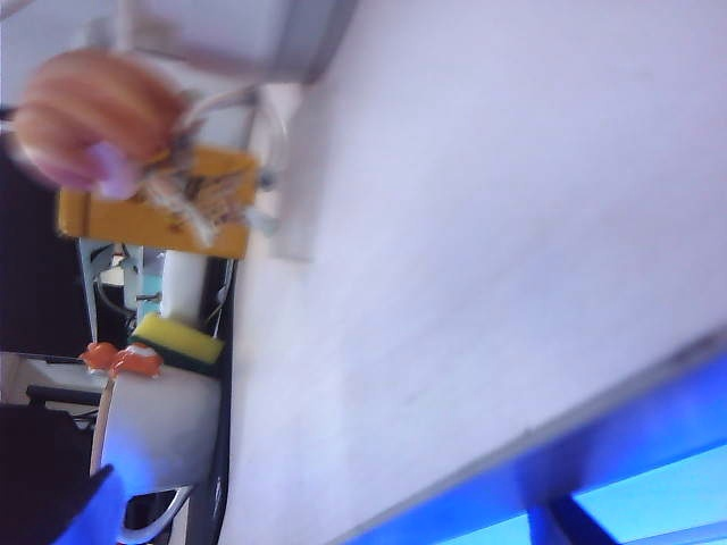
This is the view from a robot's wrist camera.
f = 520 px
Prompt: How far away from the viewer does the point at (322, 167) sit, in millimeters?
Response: Looks like 179 millimeters.

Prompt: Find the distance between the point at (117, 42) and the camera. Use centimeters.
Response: I'd estimate 46.1 centimeters.

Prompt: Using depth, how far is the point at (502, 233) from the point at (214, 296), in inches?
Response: My estimate is 17.6 inches.

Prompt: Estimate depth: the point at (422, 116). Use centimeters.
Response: Somewhere near 9.9 centimeters.

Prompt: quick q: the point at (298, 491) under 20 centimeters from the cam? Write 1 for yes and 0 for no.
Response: 1

